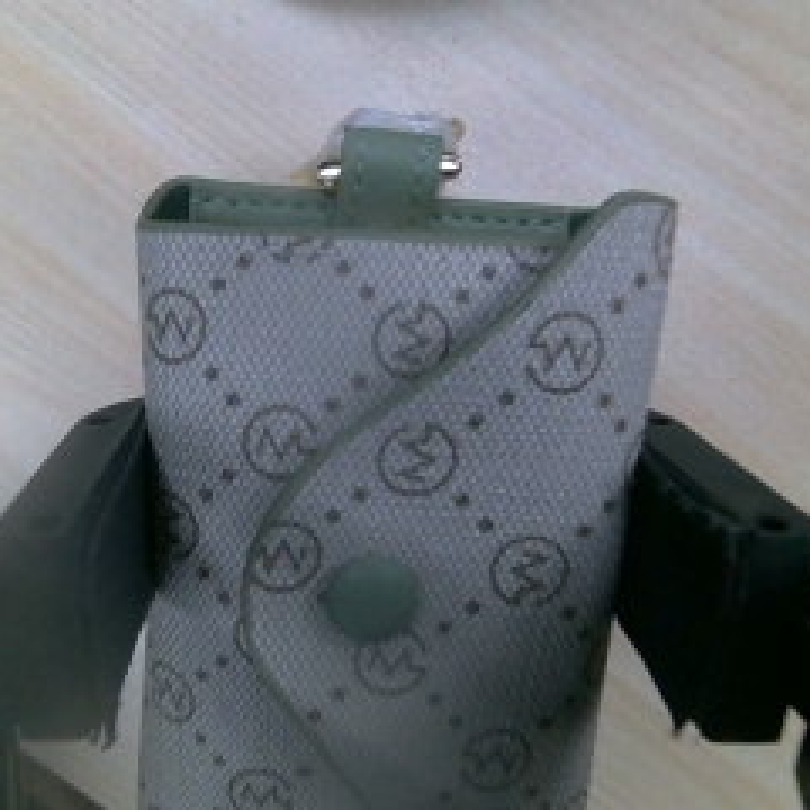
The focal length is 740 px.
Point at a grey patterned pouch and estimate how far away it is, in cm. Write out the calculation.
Position in the image: (399, 335)
Opposite edges: (160, 464), (632, 464)
Apparent span = 632 − 160 = 472 px
Real span ≈ 5.2 cm
Distance = focal length × real span ÷ apparent span = 740 × 5.2 ÷ 472 = 8.2 cm
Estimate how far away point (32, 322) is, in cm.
16.1
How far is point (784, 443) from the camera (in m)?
0.153
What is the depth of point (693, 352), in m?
0.151
